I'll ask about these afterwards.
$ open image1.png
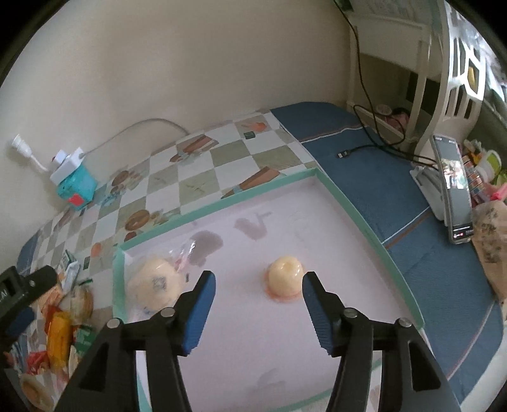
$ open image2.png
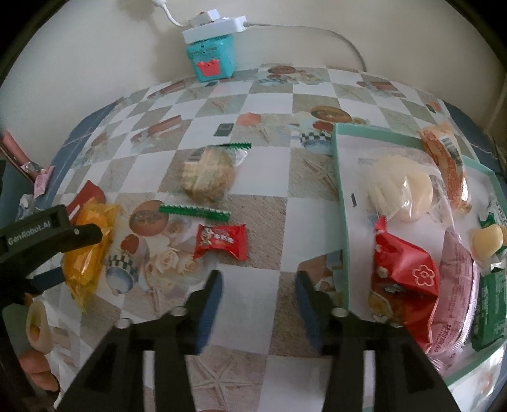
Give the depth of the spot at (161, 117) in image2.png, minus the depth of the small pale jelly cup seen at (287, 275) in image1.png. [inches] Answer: 3.6
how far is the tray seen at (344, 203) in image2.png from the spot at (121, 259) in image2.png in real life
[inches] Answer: 7.8
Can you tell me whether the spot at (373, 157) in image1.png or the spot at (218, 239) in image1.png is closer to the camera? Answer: spot at (218, 239) in image1.png
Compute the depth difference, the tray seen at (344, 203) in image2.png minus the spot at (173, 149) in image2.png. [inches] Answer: -3.5
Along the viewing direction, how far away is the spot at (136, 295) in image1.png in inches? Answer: 6.2
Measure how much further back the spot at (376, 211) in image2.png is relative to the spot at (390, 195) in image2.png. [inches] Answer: 0.9
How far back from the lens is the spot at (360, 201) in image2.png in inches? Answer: 5.6
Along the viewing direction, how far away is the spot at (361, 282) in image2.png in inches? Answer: 4.7
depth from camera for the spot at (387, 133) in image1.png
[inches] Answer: 12.6
